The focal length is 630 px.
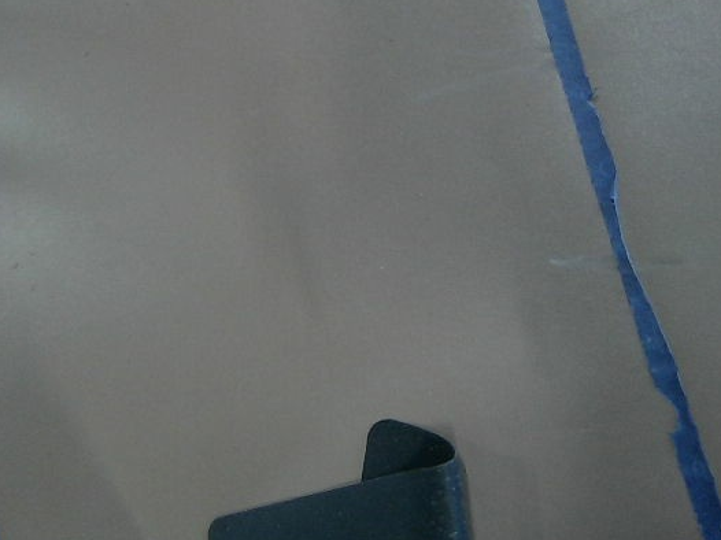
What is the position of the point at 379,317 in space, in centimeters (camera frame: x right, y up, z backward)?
(0.9, -2.2, -29.3)

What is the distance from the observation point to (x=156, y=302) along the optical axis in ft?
1.145

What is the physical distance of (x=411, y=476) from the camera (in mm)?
272

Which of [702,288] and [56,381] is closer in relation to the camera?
[702,288]

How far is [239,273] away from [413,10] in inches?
6.05

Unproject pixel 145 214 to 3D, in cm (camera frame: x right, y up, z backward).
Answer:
(-11.9, 3.1, -35.3)

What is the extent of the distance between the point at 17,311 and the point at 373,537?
26.2 centimetres

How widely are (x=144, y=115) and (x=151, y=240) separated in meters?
0.070

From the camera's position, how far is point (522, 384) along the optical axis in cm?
26.5

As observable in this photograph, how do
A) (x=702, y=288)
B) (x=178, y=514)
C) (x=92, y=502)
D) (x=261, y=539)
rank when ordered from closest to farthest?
(x=702, y=288) → (x=261, y=539) → (x=178, y=514) → (x=92, y=502)

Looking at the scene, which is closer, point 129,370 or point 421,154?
point 421,154

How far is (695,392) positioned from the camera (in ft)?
0.780

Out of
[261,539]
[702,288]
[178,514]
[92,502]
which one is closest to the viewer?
[702,288]

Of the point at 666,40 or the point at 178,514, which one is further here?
the point at 178,514

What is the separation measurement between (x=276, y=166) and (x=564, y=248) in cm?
14.5

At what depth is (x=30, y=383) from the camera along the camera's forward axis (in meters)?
0.390

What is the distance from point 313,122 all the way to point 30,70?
8.18 inches

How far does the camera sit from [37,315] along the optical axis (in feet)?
1.275

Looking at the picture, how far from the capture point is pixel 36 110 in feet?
1.281

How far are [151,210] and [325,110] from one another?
0.386 ft

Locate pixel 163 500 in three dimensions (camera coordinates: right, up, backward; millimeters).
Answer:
(-105, -124, -346)

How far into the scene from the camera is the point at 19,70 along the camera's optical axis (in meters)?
0.397

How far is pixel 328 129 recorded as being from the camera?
304mm
